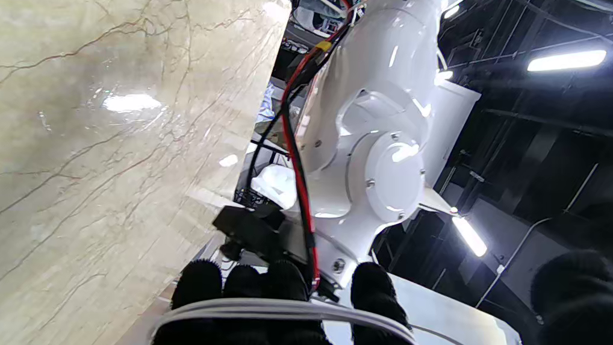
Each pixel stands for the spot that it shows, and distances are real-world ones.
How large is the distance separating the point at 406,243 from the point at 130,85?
5075 mm

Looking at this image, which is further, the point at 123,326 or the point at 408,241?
the point at 408,241

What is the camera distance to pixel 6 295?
29.6 centimetres

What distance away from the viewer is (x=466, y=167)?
4.875 meters

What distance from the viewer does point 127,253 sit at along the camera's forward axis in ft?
1.654

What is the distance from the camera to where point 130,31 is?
0.335 m

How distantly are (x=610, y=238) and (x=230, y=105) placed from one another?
11.387ft

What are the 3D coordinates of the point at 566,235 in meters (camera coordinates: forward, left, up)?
(2.865, -2.249, -0.550)

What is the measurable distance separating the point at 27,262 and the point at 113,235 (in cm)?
13.7

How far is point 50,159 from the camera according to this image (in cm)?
29.2

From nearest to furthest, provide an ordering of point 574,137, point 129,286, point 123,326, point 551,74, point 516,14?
point 129,286 → point 123,326 → point 574,137 → point 551,74 → point 516,14

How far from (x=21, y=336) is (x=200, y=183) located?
0.415 meters

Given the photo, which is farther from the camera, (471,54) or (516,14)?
(471,54)

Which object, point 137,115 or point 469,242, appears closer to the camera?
point 137,115

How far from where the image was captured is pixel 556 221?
3138 millimetres

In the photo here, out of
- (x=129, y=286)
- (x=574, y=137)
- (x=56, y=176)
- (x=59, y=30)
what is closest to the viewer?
(x=59, y=30)

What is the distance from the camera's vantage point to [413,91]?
0.914ft

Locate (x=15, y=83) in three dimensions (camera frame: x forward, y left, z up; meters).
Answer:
(0.236, 0.214, 0.066)

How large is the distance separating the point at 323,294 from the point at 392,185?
0.324 feet

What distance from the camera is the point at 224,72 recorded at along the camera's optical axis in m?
0.611

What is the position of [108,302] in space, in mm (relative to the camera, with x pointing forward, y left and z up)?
(500, 311, -205)

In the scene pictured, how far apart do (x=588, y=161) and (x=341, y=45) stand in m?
4.048

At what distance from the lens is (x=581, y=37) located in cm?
349.7
